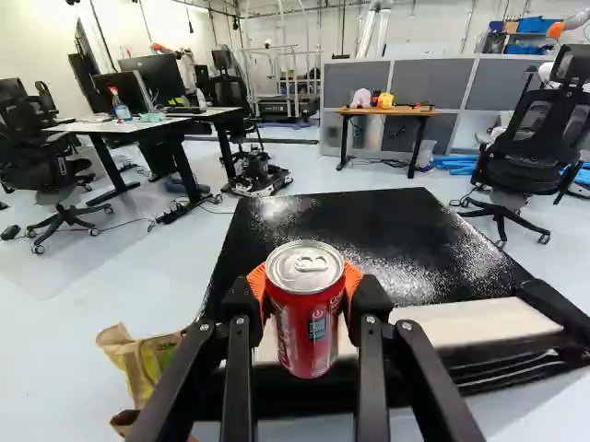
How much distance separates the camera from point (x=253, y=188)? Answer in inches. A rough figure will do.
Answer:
Close to 88 in.
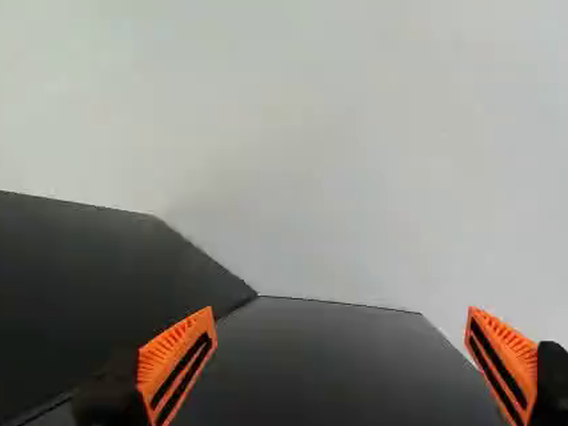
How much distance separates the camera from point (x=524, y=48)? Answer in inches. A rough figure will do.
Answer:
Close to 33 in.
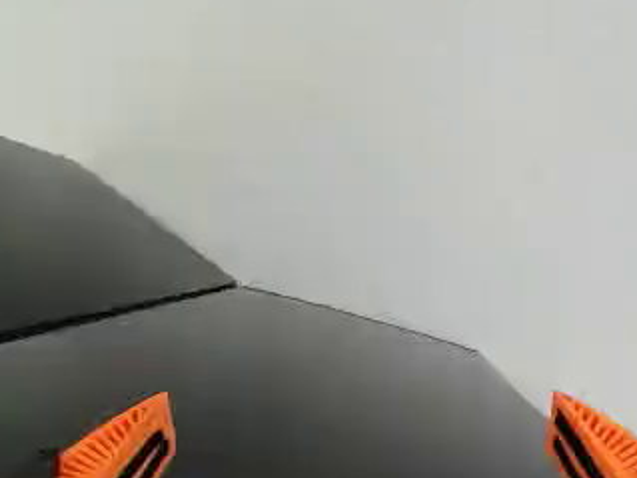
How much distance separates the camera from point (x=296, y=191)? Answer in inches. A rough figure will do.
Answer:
Close to 36 in.
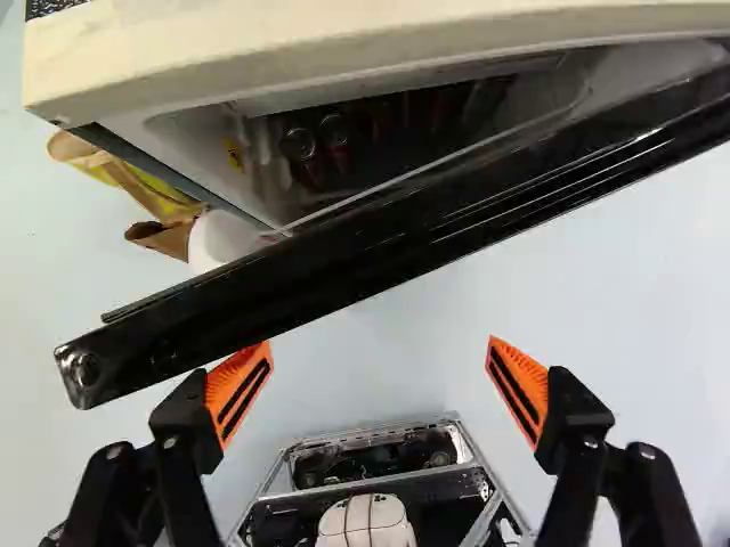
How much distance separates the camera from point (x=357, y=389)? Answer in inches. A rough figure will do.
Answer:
Close to 36 in.
